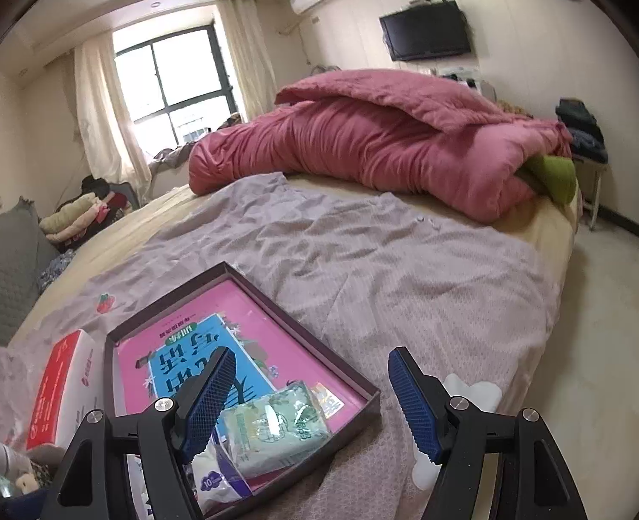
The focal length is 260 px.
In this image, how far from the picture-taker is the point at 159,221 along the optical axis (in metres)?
0.907

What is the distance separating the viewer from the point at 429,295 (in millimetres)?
258

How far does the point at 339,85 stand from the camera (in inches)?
21.58

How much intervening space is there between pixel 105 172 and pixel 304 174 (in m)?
2.362

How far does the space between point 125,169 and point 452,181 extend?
9.313 feet

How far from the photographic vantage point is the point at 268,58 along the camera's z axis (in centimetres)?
248.4

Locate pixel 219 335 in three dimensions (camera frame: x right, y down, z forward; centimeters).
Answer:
(-11.6, 8.5, 28.0)

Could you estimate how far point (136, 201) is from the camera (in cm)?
213.8

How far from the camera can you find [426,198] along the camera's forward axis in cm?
48.0

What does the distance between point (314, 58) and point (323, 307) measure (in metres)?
3.503

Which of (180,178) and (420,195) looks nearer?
(420,195)

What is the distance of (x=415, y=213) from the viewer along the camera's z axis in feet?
1.320

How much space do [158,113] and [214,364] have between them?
12.490ft

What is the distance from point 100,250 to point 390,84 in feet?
4.125

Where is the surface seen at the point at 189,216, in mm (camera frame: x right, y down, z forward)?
(-355, -124, 654)

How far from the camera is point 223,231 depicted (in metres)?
0.558

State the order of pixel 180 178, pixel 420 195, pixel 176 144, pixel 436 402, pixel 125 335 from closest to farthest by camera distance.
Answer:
1. pixel 436 402
2. pixel 125 335
3. pixel 420 195
4. pixel 180 178
5. pixel 176 144

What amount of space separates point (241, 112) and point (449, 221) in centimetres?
309.6

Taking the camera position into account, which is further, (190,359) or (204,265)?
(204,265)

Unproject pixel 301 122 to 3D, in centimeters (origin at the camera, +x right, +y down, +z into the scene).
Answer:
(-5.0, -41.1, 71.0)

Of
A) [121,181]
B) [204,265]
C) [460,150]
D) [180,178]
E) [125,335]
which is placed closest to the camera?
[125,335]

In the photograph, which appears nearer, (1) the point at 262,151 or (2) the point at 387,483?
(2) the point at 387,483

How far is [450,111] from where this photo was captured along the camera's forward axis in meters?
0.338
